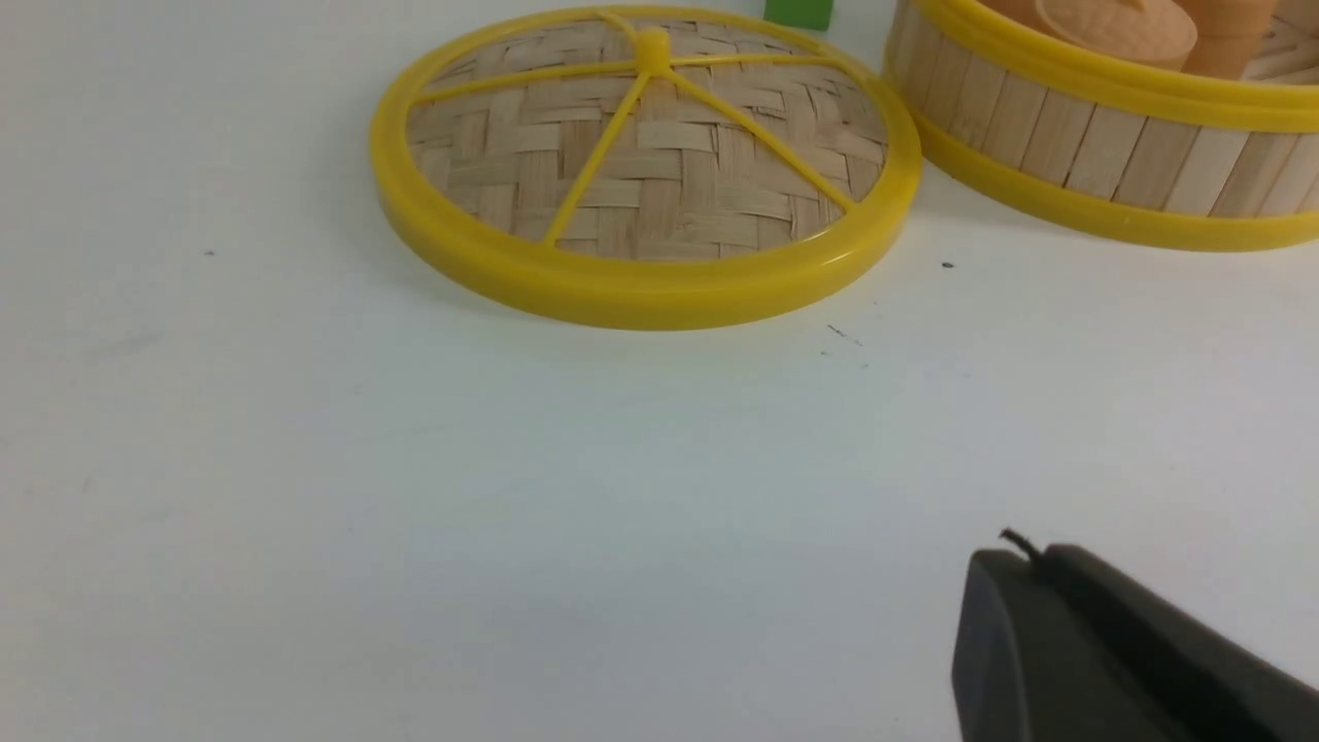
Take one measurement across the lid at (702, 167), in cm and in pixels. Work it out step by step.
True span ≈ 21.2 cm
Edges: (375, 167), (918, 167)
Span in pixels = 918 - 375 = 543 px
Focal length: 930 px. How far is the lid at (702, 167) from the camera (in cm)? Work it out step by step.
Distance = focal length * true span / span in pixels = 930 * 21.2 / 543 = 36.3 cm
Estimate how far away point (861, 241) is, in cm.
33.6
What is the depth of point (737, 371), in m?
0.305
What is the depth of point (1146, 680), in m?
0.088
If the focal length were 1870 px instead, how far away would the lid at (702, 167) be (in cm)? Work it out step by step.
Distance = focal length * true span / span in pixels = 1870 * 21.2 / 543 = 73.0 cm
